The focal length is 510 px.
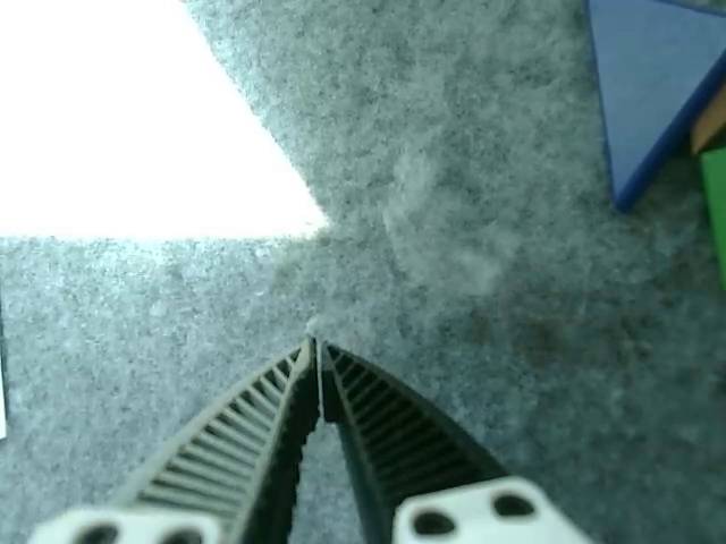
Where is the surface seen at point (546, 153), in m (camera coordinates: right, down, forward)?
(0.050, -0.033, 0.140)

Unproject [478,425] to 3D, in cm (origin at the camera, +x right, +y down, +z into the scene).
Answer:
(3.0, 3.9, 13.3)

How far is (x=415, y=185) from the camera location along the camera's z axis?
0.150 metres

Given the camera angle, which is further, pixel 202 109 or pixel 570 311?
pixel 202 109

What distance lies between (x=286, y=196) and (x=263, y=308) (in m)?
0.036

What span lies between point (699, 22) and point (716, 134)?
0.082ft

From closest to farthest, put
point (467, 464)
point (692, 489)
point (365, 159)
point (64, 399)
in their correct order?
point (467, 464), point (692, 489), point (365, 159), point (64, 399)

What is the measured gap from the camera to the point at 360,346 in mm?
147

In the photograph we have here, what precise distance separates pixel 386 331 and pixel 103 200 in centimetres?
11.7

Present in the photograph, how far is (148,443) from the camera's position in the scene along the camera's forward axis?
0.538ft

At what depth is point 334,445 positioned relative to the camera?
0.143 meters

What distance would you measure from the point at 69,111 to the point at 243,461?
0.175 m

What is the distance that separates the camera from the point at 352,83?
16.3cm

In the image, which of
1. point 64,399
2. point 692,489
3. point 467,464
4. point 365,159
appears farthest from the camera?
point 64,399

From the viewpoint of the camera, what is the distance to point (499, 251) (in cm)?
13.9

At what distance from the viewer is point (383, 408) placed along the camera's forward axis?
0.323 ft

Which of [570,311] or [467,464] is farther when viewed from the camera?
[570,311]

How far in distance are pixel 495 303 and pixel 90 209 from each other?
0.148 m

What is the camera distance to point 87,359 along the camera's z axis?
0.580ft

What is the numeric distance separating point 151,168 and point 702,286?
0.565ft

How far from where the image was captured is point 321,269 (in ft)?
0.510

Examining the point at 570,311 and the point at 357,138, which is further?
the point at 357,138

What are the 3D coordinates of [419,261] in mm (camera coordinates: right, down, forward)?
(16, -4, 146)
